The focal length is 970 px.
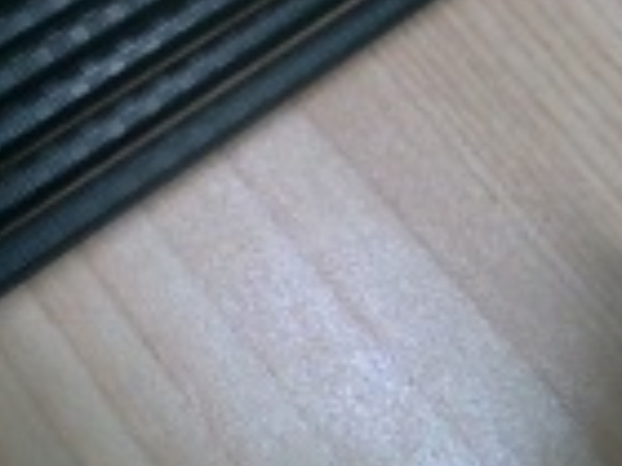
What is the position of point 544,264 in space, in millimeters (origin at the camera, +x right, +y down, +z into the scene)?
(25, 3, 111)

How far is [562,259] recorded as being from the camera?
4.38 inches

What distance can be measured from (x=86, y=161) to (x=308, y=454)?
38 mm

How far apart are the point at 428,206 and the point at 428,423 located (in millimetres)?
23

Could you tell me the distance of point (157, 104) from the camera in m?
0.106

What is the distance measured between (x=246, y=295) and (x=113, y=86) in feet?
0.091

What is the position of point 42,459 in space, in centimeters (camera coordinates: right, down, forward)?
(-2.7, 2.3, 9.6)

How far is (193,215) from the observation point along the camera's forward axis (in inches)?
4.18

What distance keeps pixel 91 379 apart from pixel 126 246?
1.5 centimetres

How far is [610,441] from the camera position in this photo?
0.348ft

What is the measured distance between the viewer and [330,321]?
10.5 cm

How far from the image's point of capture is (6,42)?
105 mm

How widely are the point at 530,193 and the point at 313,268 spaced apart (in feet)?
0.086

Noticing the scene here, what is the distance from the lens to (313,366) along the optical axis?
103 millimetres

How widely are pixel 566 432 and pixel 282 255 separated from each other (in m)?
0.034

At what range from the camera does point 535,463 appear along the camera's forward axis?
0.342ft

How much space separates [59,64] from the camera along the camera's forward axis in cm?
10.5

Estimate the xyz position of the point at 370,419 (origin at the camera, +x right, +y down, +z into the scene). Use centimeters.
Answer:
(0.6, 1.9, 10.3)
